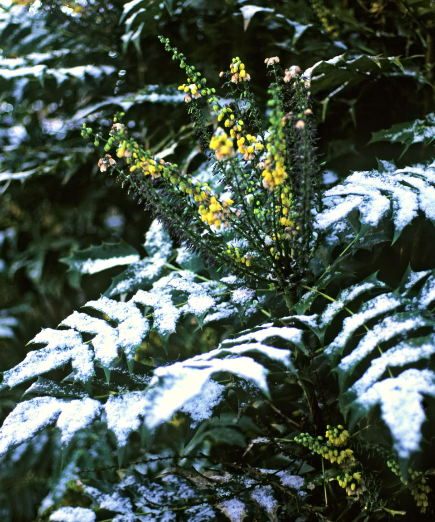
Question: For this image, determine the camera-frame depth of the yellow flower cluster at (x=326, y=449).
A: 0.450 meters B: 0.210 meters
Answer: A

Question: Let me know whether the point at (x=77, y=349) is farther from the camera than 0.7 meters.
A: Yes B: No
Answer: B

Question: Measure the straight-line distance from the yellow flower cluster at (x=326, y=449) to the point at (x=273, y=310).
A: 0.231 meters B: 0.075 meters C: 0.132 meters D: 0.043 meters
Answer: C

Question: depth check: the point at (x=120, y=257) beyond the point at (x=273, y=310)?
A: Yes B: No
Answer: A

